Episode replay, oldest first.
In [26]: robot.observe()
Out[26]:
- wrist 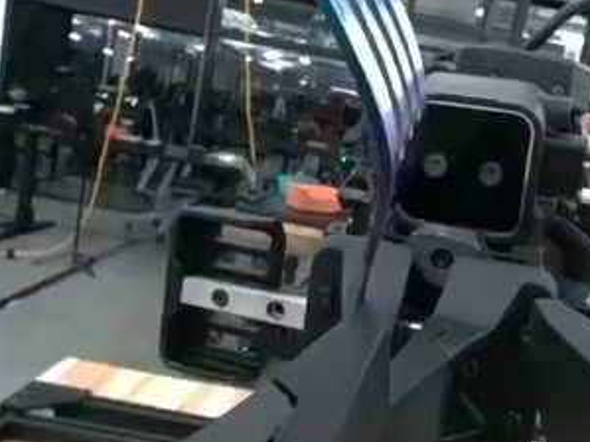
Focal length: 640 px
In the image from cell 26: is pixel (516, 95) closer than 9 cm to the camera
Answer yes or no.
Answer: no
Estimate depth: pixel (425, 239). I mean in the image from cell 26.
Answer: 19.3 cm
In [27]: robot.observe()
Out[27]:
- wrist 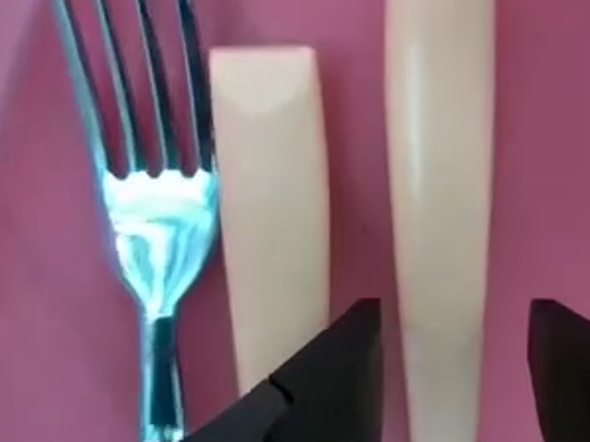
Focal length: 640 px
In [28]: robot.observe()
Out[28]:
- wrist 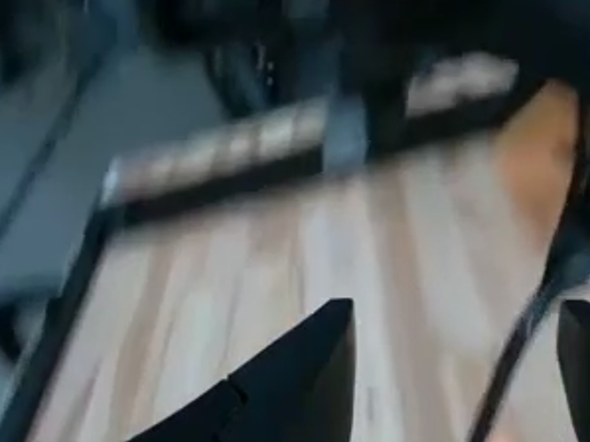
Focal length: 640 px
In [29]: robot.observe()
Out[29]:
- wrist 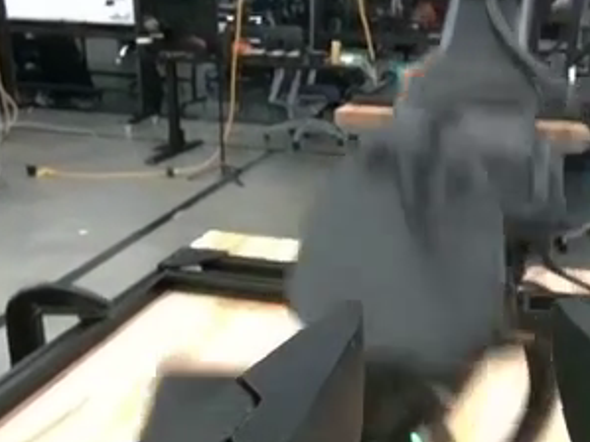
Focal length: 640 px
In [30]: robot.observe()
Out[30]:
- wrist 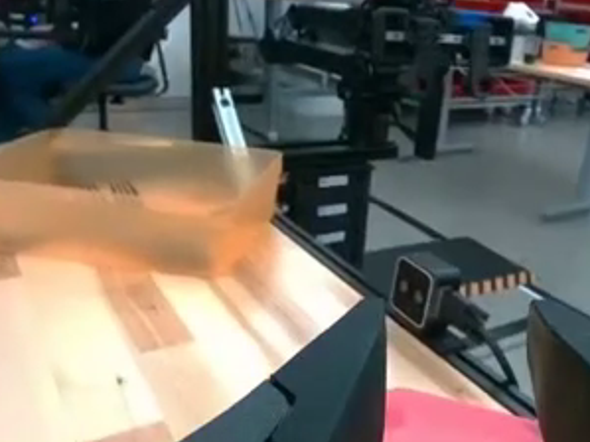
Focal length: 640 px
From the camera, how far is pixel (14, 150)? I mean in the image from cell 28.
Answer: 352.7 cm
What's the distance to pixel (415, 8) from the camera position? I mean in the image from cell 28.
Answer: 15.9 cm
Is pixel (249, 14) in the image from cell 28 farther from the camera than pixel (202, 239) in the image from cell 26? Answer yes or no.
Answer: no
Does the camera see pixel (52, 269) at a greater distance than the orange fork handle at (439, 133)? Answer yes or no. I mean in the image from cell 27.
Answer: yes
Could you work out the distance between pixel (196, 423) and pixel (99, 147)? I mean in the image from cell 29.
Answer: 500.4 cm
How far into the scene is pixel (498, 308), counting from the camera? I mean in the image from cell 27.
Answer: 12.3 cm
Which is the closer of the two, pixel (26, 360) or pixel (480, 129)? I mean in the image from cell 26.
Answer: pixel (480, 129)
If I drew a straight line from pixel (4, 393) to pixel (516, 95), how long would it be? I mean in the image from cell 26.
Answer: 262.2 cm
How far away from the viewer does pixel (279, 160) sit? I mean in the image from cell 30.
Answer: 66.1 cm
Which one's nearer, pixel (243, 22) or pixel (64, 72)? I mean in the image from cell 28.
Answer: pixel (243, 22)
